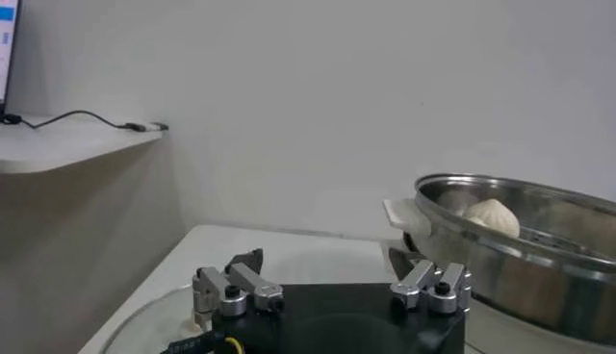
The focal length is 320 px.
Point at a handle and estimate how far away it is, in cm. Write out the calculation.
Position in the image: (407, 219)
Edge pixels: (387, 219), (426, 217)
Size in the image = √((426 - 387)² + (219 - 217)²) = 39 px
Physical size ≈ 4.4 cm
Depth = focal length · physical size / size in the image = 320 · 4.4 / 39 = 36.1 cm
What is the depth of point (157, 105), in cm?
71.9
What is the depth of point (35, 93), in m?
0.732
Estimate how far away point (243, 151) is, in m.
0.734
